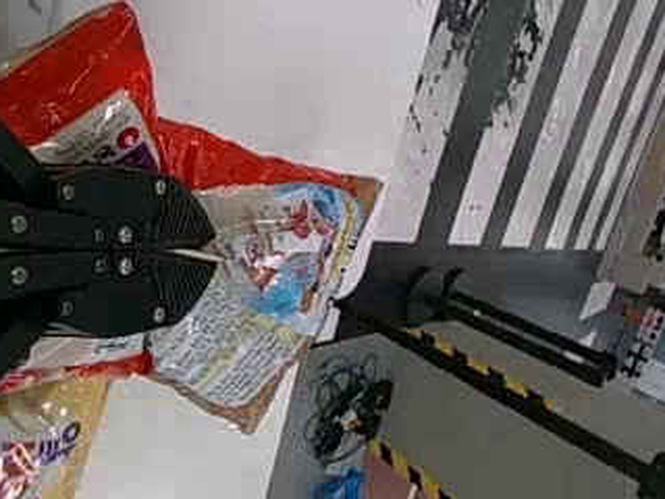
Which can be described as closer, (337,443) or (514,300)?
(337,443)

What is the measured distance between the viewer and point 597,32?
9.213 feet

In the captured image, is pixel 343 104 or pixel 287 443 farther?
pixel 287 443

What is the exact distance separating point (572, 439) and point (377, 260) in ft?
3.33

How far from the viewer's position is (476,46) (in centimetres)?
189.0

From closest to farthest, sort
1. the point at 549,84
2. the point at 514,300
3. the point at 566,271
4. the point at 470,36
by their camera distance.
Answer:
the point at 470,36, the point at 549,84, the point at 514,300, the point at 566,271

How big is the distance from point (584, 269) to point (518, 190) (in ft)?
9.48

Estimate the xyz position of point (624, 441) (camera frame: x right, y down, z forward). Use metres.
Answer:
(1.191, 0.785, 1.767)

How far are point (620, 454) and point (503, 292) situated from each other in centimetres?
231.0

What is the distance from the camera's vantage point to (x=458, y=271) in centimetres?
252.7

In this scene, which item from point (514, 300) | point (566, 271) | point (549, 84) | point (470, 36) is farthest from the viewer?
point (566, 271)

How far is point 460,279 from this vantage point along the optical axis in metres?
2.54

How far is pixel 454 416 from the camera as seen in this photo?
208.9 centimetres

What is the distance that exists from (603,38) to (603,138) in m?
1.07

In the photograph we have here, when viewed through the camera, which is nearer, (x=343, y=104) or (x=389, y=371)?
(x=343, y=104)

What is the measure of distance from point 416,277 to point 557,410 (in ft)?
2.76

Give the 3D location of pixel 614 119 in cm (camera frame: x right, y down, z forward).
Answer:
(244.1, -112.8, 375.5)

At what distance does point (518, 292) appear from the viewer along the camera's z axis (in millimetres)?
3491

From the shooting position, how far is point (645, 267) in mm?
5347

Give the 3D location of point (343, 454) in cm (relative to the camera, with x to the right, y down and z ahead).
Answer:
(5.8, 99.3, 218.4)

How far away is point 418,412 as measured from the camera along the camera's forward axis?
2.21 metres

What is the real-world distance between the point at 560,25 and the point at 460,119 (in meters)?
1.00

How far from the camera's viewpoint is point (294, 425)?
1903 mm
